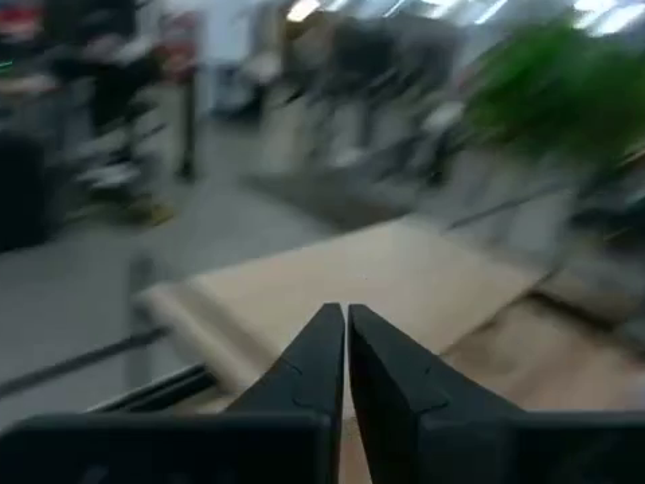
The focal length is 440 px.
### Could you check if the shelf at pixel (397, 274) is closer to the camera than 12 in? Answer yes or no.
no

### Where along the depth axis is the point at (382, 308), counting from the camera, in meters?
0.333

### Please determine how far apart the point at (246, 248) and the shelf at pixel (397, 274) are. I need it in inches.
84.4

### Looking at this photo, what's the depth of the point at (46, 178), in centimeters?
215.3

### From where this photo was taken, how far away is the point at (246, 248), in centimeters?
246.8

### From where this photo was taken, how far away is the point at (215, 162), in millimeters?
3814

